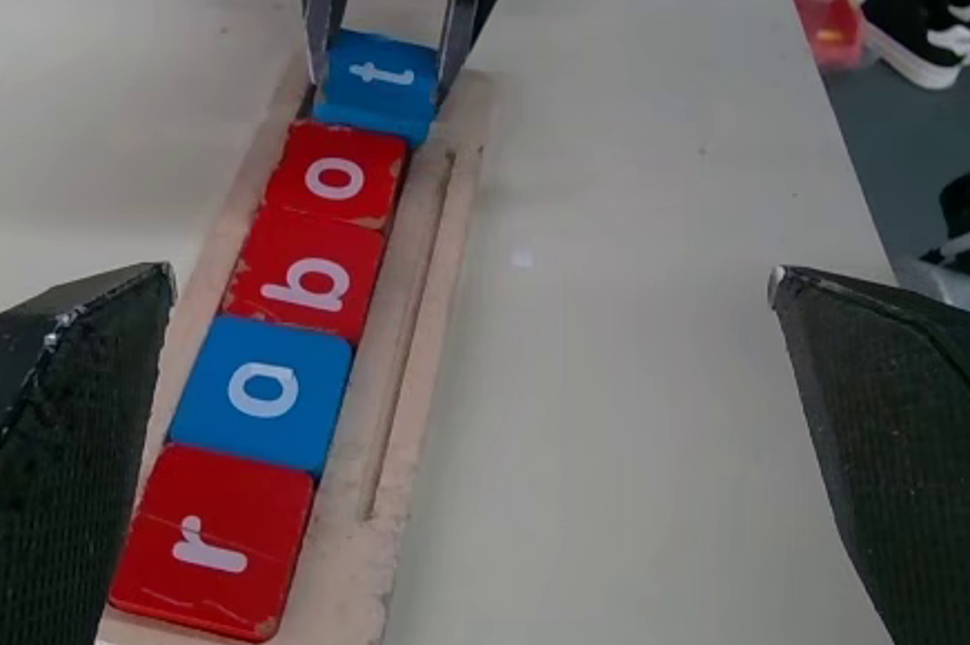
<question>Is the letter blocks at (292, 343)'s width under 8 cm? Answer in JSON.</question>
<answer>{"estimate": true}</answer>
